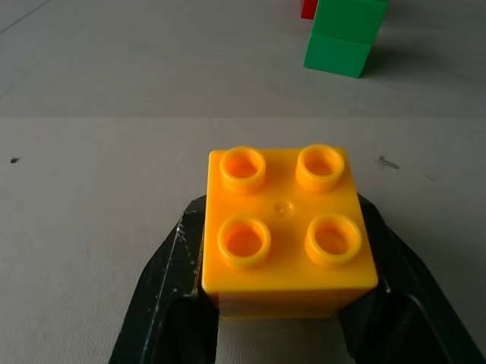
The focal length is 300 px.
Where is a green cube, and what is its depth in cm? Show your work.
Location: (329, 54)
Edge pixels: (307, 49), (364, 61)
Apparent size = sqrt((364 - 307)^2 + (61 - 49)^2) = 58 px
True size ≈ 3.2 cm
Depth = focal length * true size / apparent size = 300 * 3.2 / 58 = 16.6 cm
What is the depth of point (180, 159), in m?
0.128
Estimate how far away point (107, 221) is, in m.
0.109
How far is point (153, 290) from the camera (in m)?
0.061
